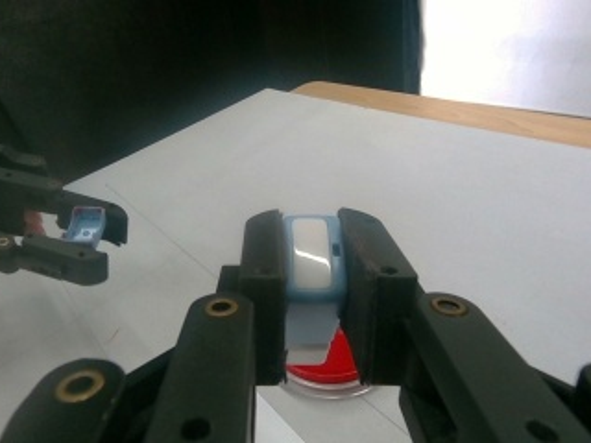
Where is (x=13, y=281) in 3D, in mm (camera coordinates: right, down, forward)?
(-250, 53, 341)

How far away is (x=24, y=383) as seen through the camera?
252 mm

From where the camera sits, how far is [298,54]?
1.417 metres

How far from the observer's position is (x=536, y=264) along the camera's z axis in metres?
0.260

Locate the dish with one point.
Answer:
[324,366]

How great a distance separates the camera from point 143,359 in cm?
25.2

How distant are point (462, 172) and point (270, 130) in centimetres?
23.9

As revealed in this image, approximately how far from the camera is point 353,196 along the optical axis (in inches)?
14.01

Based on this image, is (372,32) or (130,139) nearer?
(130,139)

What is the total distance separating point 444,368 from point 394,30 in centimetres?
149.5

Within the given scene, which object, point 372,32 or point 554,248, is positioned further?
point 372,32

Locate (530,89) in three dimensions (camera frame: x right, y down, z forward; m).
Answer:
(0.843, -0.474, 1.478)

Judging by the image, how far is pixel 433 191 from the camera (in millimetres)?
342

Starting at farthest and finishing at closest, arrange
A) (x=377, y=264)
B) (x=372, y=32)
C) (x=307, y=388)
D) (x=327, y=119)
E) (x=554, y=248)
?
(x=372, y=32) → (x=327, y=119) → (x=554, y=248) → (x=307, y=388) → (x=377, y=264)

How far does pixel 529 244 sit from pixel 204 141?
14.90 inches

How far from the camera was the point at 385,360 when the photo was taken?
7.8 centimetres

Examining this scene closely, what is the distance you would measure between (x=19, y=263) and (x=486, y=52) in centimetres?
169.1

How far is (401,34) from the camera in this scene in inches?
53.28
